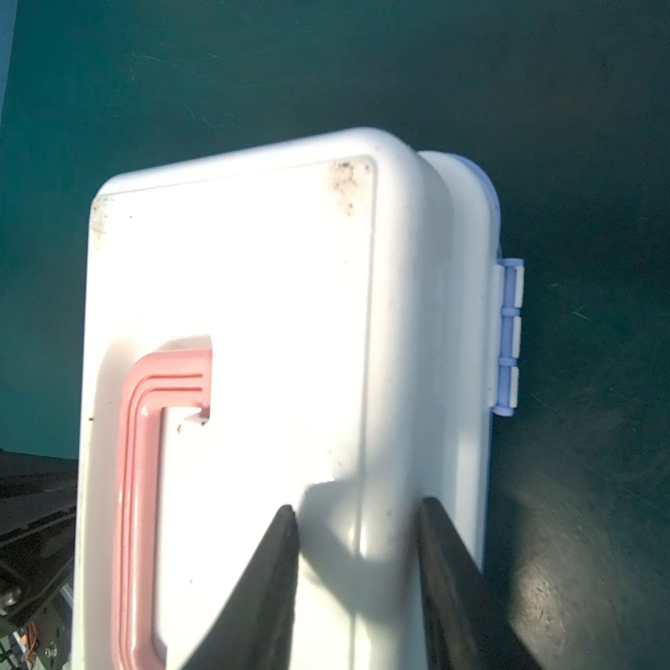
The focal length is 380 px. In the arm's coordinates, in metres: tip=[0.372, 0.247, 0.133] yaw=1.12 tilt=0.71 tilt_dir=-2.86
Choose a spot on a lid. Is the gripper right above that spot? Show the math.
Lid: at (245, 261)
Spot straight below the gripper: (342, 532)
Offset right in the picture ≈ -0.027 m
Offset up in the picture ≈ 0.065 m
Picture right, in the arm's axes = (cos(yaw), sin(yaw)) = (cos(1.12), sin(1.12)) = (0.436, 0.900)
Picture up, in the arm's axes = (-sin(yaw), cos(yaw)) = (-0.900, 0.436)
Move = offset right * picture right + offset up * picture up = -0.027 * (0.436, 0.900) + 0.065 * (-0.900, 0.436) = (-0.070, 0.004) m
Goal = tip + move = (0.372, 0.247) + (-0.070, 0.004) = (0.302, 0.251) m
Length of the move = sqrt((-0.070)^2 + 0.004^2) = 0.070 m
Lined up (within 0.02 m)? 0.070 >= 0.02, so no
